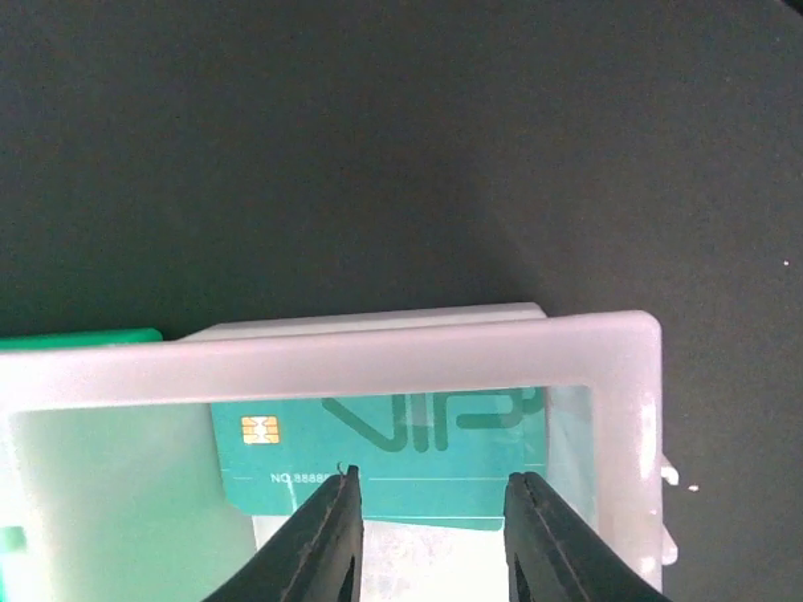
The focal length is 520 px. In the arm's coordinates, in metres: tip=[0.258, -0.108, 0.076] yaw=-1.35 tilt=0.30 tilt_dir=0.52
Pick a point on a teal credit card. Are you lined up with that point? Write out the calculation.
Teal credit card: pixel (437, 456)
Spot straight below the gripper: (448, 409)
Error right in the picture ≈ -0.003 m
Error up in the picture ≈ -0.014 m
Picture right, in the arm's axes = (cos(yaw), sin(yaw)) = (cos(-1.35), sin(-1.35)) = (0.219, -0.976)
Picture up, in the arm's axes = (-sin(yaw), cos(yaw)) = (0.976, 0.219)
Move = error right · picture right + error up · picture up = -0.003 · (0.219, -0.976) + (-0.014) · (0.976, 0.219) = (-0.014, 0.000) m
Goal = tip + move = (0.258, -0.108) + (-0.014, 0.000) = (0.244, -0.108) m
Length of the move = √((-0.014)² + 0.000²) = 0.014 m
Lined up (within 0.02 m)? 0.014 < 0.02, so yes
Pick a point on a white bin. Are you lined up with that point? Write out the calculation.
White bin: pixel (110, 474)
Spot straight below the gripper: (448, 409)
Error right in the picture ≈ -0.072 m
Error up in the picture ≈ -0.002 m
Picture right, in the arm's axes = (cos(yaw), sin(yaw)) = (cos(-1.35), sin(-1.35)) = (0.219, -0.976)
Picture up, in the arm's axes = (-sin(yaw), cos(yaw)) = (0.976, 0.219)
Move = error right · picture right + error up · picture up = -0.072 · (0.219, -0.976) + (-0.002) · (0.976, 0.219) = (-0.018, 0.070) m
Goal = tip + move = (0.258, -0.108) + (-0.018, 0.070) = (0.240, -0.038) m
Length of the move = √((-0.018)² + 0.070²) = 0.072 m
Lined up (within 0.02 m)? 0.072 ≥ 0.02, so no
